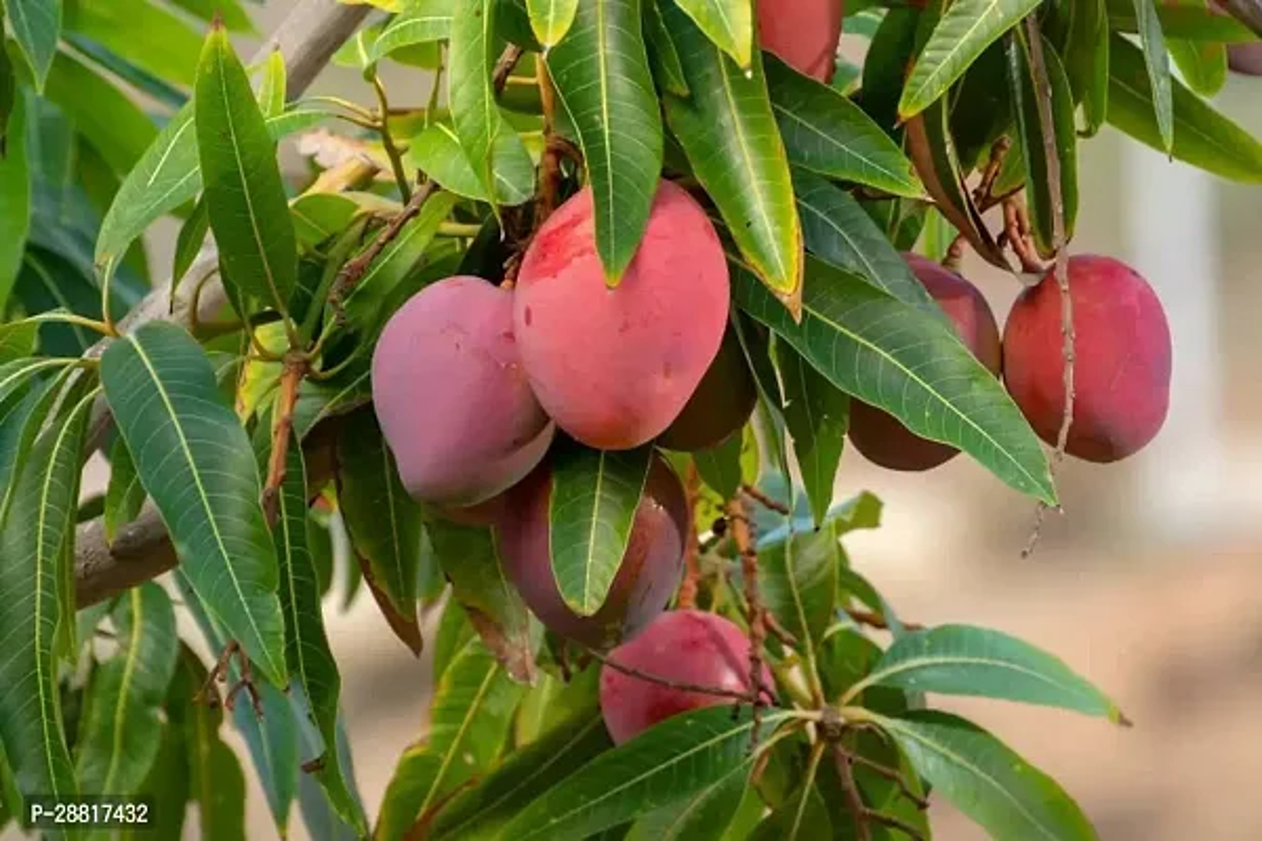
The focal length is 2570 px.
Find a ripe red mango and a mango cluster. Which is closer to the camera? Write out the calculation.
Ripe red mango: pixel (621, 324), depth ≈ 97.4 cm
Mango cluster: pixel (1040, 364), depth ≈ 108.9 cm
Depths: 97.4 < 108.9
Closer: ripe red mango
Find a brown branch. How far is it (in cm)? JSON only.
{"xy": [1059, 259], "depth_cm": 106.6}
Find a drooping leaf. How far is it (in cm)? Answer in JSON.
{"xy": [198, 482], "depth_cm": 104.3}
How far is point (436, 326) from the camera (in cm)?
102.1
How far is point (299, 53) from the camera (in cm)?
134.3
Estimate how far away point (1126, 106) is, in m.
1.227
